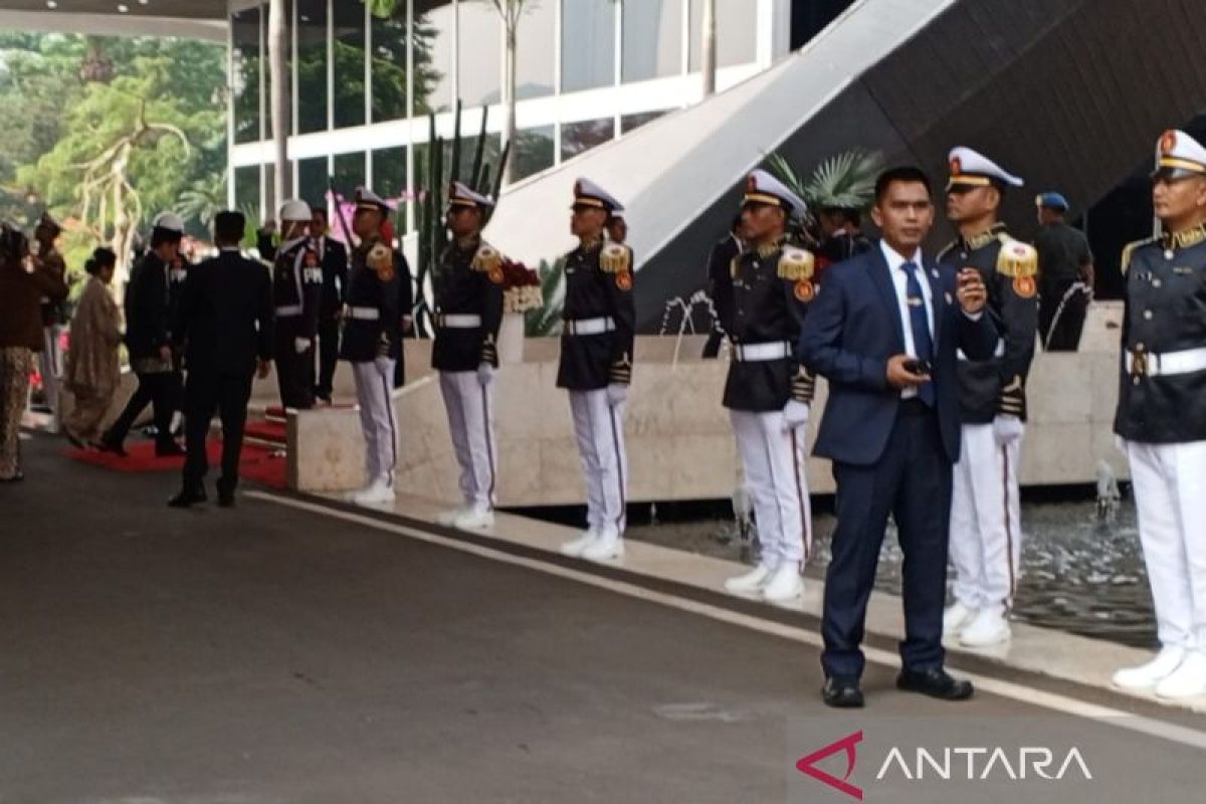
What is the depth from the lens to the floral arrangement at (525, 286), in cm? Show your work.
Opposite edges: (520, 261), (520, 313)
Physical size across the view ≈ 36.1 cm
Size in the image = 313 - 261 = 52 px
Focal length ≈ 2050 px
Depth = focal length * physical size / size in the image = 2050 * 36.1 / 52 = 1423.2 cm
